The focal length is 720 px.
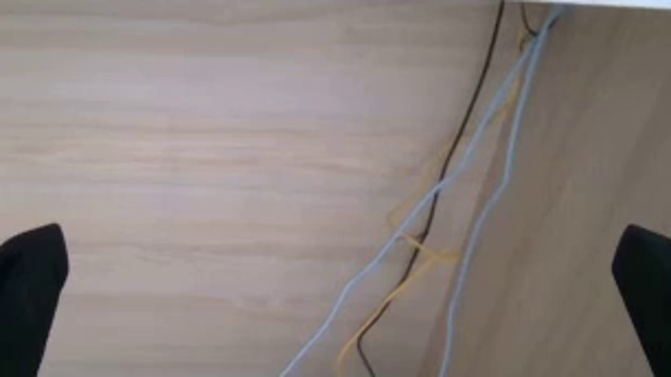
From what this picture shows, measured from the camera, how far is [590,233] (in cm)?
72.2

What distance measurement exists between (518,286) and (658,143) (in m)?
0.294

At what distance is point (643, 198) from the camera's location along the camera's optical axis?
0.643 metres

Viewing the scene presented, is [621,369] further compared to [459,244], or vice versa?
[459,244]

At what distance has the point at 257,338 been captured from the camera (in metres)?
1.166

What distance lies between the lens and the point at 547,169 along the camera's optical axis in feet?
2.684

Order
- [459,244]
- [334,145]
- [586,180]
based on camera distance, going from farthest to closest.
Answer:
[459,244] > [334,145] > [586,180]

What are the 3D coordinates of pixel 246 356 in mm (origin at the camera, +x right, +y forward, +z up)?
(-152, 1193, -290)

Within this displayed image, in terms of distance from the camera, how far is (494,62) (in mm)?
871

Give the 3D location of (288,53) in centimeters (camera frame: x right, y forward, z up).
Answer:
(-5.6, 85.7, 15.1)

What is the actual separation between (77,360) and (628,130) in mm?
915

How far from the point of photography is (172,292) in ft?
3.543

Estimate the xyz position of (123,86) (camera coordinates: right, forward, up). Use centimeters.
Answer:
(-25.1, 85.9, 11.7)

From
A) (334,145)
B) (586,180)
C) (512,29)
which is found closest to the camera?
(586,180)

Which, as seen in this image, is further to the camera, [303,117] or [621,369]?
[303,117]

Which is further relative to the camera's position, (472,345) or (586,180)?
(472,345)

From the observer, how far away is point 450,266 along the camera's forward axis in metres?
1.084

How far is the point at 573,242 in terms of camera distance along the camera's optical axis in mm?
754

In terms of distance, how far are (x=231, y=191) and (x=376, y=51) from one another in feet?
0.886

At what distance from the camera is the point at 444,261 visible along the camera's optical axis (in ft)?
3.530

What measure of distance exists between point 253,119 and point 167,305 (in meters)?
0.365

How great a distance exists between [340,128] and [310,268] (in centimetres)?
25.1

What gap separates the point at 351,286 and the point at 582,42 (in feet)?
1.652
